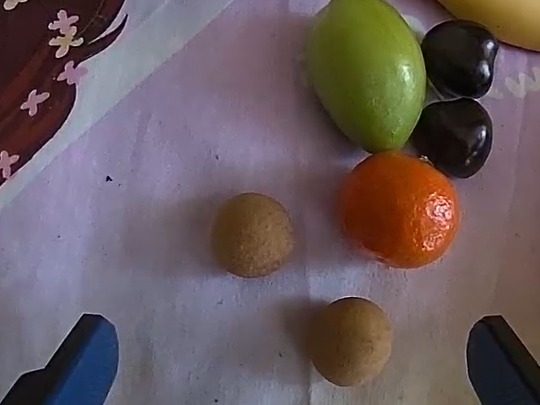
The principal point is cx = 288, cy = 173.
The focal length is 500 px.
What are the coordinates, in centimetres, of the tangerine in a camera-centered frame with axes x right, y down, z forward?
(3.1, 0.6, 13.8)
How is the longan positioned relative to the camera? Give its x, y, z in centimetres, where the axes are x right, y down, z forward.
(1.7, 4.4, 13.7)
